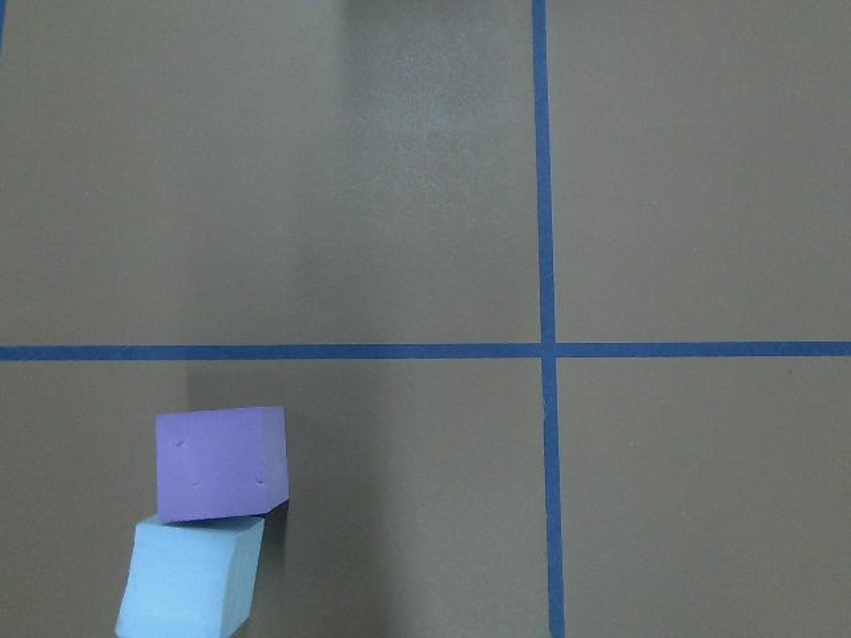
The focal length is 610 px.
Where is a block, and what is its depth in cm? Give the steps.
Position in the image: (220, 457)
Edge pixels: (157, 468), (286, 459)
Size in pixels = sqrt((286 - 157)^2 + (468 - 459)^2) = 129 px
Real size: about 7.8 cm
Depth = focal length * real size / size in pixels = 610 * 7.8 / 129 = 36.9 cm
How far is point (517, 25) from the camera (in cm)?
45.3
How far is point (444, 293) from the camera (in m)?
0.43
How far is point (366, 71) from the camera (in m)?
0.45
